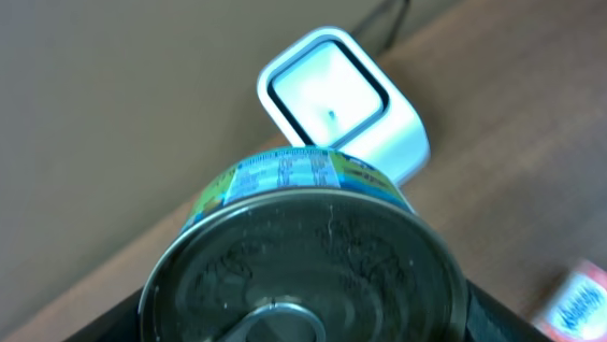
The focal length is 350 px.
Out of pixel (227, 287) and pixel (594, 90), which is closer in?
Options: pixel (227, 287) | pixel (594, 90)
pixel (227, 287)

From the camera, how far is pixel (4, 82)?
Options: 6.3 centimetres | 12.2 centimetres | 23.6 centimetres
23.6 centimetres

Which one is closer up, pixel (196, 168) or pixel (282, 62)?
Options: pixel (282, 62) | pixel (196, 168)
pixel (282, 62)

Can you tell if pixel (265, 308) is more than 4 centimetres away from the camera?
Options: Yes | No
Yes

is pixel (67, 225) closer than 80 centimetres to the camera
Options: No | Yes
Yes

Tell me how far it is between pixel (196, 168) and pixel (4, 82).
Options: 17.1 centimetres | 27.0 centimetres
17.1 centimetres

